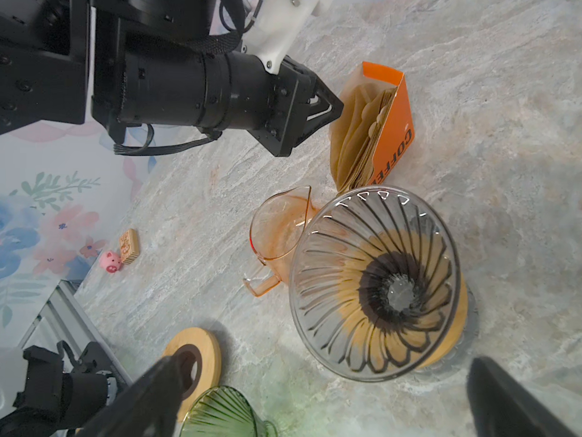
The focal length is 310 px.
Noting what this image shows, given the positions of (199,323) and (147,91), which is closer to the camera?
(147,91)

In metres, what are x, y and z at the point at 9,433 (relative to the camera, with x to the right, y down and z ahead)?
(-0.310, 0.223, 0.406)

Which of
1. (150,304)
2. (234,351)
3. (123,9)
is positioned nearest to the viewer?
(123,9)

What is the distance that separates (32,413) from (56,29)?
1.365 feet

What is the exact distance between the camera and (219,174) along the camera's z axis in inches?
23.04

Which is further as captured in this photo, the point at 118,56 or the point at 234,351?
the point at 234,351

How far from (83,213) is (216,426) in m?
0.556

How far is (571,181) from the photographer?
0.939 ft

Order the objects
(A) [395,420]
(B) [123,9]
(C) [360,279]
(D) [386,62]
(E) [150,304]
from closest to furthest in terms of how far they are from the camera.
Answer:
(B) [123,9] < (C) [360,279] < (A) [395,420] < (D) [386,62] < (E) [150,304]

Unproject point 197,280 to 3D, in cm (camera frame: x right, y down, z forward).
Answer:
(-14.1, 8.7, 51.7)

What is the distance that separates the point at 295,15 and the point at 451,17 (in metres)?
0.346

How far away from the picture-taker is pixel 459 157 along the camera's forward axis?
0.358m

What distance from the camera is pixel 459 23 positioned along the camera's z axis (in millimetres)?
426

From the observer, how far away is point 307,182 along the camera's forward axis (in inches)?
18.54

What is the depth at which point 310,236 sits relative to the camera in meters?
0.223

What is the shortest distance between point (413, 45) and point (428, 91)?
0.097 m

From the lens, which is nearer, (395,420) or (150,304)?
(395,420)

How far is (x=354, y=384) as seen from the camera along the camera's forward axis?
0.337 m

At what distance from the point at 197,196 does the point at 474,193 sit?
45.7 centimetres

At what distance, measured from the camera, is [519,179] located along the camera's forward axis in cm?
31.3

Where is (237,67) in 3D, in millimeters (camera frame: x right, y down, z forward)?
(-38, -103, 228)

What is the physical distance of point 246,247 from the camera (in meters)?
0.488
